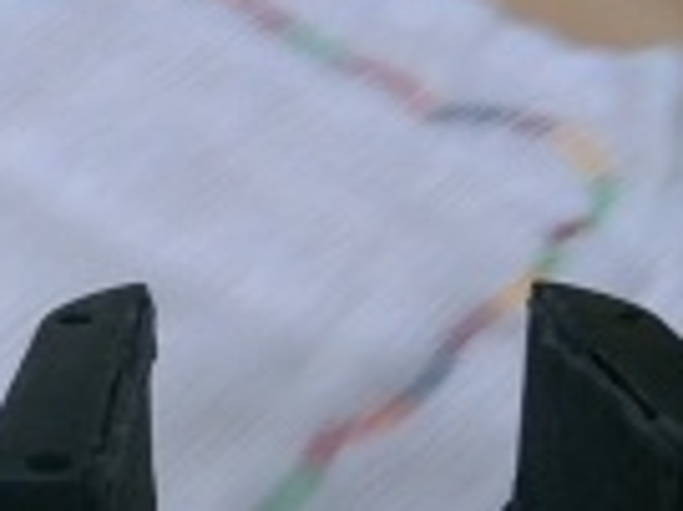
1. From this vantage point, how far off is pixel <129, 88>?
That's 0.21 metres.
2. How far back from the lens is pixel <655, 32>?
0.25 metres.
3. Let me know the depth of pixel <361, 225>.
The depth is 0.20 metres.
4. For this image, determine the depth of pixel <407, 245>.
The camera is 0.20 metres from pixel <407, 245>.
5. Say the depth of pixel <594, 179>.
Somewhere near 0.22 metres.
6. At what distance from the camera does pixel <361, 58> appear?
The depth is 0.23 metres.
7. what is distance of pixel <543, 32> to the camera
The camera is 0.24 metres from pixel <543, 32>.
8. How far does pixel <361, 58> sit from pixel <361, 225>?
Just about 0.04 metres.
